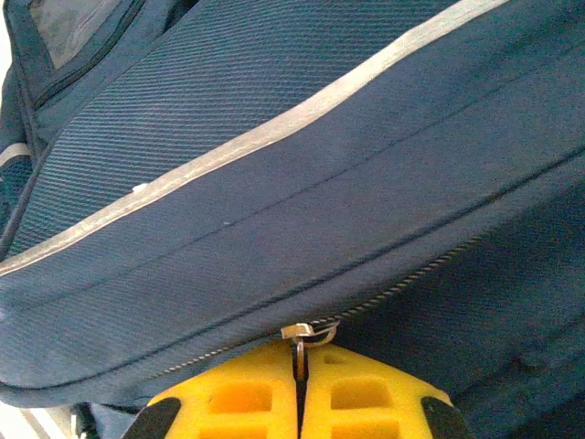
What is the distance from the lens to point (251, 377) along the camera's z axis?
7.1cm

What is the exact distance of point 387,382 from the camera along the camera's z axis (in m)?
0.07

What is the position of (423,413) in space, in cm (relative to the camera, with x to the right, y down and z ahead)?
(2.2, 3.1, 5.9)

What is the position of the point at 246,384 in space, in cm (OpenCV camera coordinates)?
(-0.9, 3.2, 7.1)

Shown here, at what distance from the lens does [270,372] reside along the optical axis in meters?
0.07

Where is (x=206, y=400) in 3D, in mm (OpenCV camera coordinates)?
(-16, 32, 64)

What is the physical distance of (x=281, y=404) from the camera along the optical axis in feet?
0.20

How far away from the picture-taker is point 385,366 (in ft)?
0.25

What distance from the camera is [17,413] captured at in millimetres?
266

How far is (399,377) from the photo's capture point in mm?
70

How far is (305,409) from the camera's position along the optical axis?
0.200ft

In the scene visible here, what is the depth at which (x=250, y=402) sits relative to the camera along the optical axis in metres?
0.07
